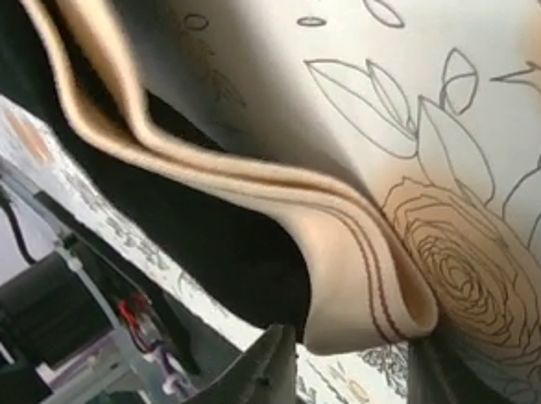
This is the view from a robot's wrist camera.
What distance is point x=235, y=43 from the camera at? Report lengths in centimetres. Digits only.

14.1

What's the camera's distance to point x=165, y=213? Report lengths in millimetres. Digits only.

158

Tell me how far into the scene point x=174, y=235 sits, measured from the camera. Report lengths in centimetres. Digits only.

16.4

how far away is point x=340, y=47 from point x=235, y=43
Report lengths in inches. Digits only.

1.3

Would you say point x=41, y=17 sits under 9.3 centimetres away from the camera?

nope

